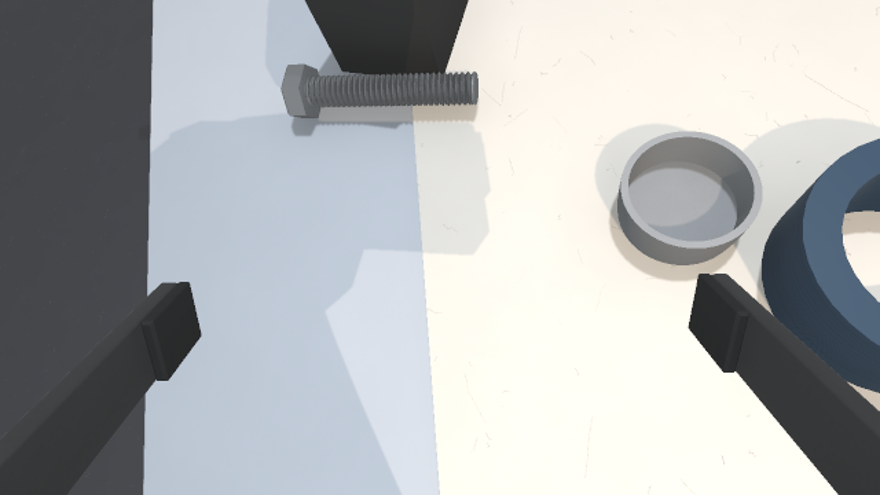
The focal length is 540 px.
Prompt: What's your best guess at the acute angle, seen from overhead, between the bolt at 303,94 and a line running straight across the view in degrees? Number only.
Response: 7

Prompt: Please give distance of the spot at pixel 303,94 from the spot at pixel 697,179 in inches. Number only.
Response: 9

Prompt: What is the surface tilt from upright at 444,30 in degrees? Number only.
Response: 0

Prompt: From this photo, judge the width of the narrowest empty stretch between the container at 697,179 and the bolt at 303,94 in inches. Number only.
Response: 4

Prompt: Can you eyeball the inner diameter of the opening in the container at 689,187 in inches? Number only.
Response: 2

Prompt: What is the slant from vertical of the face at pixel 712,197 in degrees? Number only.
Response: 90

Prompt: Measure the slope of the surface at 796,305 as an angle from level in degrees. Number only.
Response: 90

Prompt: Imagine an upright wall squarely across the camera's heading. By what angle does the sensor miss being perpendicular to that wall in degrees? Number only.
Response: 24

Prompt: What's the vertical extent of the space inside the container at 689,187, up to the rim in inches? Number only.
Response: 1

